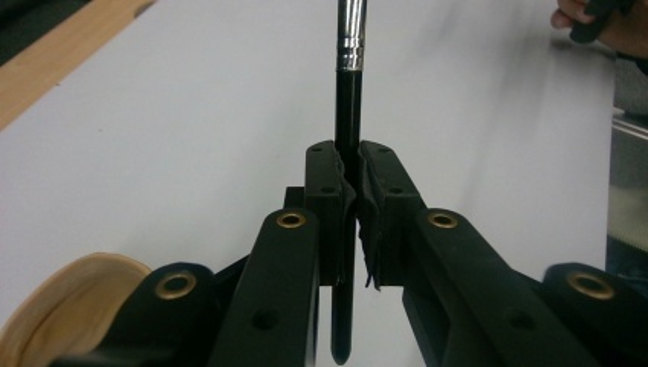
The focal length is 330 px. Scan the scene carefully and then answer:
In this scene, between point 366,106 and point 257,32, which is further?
point 257,32

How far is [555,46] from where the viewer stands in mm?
362

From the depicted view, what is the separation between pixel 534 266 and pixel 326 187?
0.746 ft

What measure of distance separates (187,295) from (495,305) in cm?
5.2

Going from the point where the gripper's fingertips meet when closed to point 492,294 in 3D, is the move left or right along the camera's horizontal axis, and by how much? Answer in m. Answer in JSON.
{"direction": "right", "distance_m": 0.018}

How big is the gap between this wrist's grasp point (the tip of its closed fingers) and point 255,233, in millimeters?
157

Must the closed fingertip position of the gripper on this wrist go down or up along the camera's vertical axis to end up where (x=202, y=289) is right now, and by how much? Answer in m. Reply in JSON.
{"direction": "down", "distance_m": 0.017}

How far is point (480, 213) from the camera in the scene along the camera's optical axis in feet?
0.864

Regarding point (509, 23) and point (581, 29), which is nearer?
point (581, 29)

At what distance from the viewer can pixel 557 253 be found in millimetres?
248

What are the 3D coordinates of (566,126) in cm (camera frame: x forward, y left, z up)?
(30.8, -22.7, 5.4)

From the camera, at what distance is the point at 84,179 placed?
0.890 ft

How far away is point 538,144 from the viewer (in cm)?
29.7

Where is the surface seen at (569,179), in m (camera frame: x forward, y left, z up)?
(0.280, -0.208, 0.003)

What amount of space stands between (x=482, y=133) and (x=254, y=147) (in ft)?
0.679

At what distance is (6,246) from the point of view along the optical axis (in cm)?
24.2

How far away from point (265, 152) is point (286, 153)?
19mm

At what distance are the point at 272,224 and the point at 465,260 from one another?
0.135ft

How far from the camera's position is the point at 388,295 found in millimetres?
231

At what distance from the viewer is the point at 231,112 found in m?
0.310

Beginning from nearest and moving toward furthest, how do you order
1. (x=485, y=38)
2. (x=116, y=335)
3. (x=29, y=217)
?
(x=116, y=335) → (x=29, y=217) → (x=485, y=38)

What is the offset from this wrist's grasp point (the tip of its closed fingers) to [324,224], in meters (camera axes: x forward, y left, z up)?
(-0.027, 0.010, -0.008)

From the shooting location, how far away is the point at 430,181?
0.278m

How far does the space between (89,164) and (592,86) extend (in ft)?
1.577

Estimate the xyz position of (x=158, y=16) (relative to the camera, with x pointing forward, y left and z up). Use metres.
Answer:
(0.376, 0.190, 0.192)

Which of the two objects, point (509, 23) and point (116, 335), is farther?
point (509, 23)

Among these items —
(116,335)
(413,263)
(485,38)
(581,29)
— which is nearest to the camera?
(116,335)
